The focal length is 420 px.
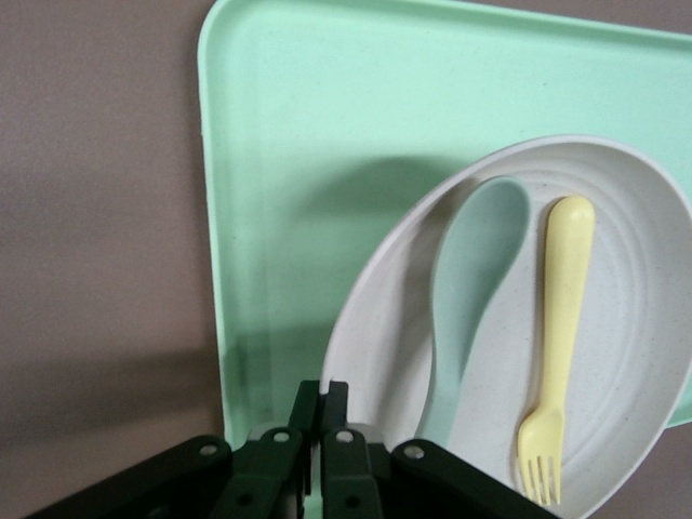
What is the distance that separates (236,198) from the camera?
0.603 feet

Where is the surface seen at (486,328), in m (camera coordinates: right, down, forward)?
(0.062, 0.029, 0.190)

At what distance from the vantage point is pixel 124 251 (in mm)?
176

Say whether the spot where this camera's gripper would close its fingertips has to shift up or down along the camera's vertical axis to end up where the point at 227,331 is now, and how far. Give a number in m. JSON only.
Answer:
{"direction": "up", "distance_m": 0.032}

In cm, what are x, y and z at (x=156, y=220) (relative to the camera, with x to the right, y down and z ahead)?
(-8.2, -1.9, 17.8)

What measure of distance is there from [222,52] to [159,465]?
151mm

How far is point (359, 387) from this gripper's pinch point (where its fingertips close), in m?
0.020

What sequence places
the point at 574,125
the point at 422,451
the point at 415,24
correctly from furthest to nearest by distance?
the point at 574,125
the point at 415,24
the point at 422,451

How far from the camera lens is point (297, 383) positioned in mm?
211

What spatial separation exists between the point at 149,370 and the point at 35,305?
0.053 m

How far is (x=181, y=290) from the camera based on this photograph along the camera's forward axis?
0.614 ft

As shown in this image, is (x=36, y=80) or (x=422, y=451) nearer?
(x=422, y=451)

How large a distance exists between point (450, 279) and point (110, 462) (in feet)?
0.577

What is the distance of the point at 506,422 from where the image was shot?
210 mm

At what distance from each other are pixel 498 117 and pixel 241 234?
14.6cm

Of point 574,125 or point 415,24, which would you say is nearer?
point 415,24

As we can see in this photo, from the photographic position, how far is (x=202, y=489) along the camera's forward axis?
10.6cm

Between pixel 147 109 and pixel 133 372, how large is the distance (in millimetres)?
114

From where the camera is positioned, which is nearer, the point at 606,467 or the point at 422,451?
the point at 422,451

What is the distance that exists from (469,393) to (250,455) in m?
0.120

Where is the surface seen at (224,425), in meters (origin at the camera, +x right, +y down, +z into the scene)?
(-0.059, 0.076, 0.196)

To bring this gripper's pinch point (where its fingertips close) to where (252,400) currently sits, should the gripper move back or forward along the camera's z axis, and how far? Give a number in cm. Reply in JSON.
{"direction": "forward", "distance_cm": 4.0}

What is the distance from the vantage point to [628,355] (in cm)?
21.7

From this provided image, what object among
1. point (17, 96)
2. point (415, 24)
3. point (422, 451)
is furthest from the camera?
point (415, 24)

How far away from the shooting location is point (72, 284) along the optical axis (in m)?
0.173

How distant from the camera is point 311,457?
0.132 metres

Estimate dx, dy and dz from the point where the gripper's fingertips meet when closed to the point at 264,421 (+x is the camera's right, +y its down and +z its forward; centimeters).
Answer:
(-3.2, 1.6, 4.5)
